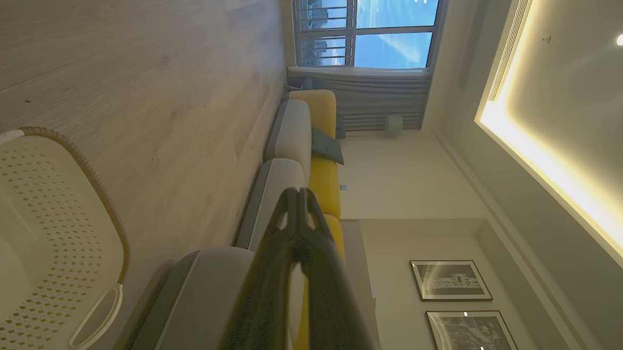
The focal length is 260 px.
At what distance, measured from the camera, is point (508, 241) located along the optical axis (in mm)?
2567

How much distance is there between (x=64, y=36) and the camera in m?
0.476

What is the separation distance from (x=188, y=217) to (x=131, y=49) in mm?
598

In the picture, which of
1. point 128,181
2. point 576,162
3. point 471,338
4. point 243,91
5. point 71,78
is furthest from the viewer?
point 576,162

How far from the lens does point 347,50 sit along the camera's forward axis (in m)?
3.979

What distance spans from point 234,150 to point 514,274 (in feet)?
8.820

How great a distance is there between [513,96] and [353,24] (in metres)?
2.351

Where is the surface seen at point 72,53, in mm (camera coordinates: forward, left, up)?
(496, 497, 252)

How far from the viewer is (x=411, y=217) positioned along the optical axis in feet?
9.367

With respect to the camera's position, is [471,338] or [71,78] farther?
[471,338]

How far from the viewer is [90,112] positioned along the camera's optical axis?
1.787ft

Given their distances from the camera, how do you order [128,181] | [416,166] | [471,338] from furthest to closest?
[416,166] → [471,338] → [128,181]

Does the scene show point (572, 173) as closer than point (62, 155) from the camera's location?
No

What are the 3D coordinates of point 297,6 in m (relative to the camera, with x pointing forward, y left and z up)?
(3.630, 0.210, 2.452)

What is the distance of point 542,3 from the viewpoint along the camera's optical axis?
2673 mm

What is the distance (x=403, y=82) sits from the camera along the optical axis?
3915 mm

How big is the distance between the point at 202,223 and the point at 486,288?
8.673 ft

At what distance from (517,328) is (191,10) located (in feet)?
10.416

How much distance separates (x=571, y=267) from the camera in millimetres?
2148

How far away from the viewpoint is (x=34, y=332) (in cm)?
35.8

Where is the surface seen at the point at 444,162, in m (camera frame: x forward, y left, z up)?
(3.645, -1.842, 0.171)

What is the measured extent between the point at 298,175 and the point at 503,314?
2.170 m

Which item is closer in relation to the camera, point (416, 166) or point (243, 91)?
point (243, 91)
